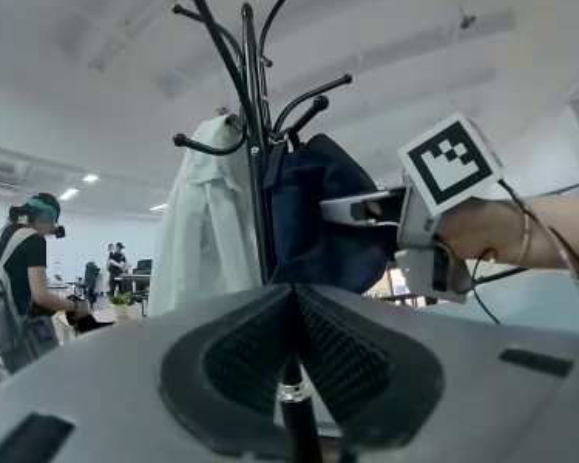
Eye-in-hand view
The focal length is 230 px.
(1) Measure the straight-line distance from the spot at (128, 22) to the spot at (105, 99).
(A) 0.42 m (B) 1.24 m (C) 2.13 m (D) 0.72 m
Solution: B
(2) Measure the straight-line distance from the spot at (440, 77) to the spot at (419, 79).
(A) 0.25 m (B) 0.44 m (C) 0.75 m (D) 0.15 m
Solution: B
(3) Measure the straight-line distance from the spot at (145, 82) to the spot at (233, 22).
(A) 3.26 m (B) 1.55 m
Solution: B
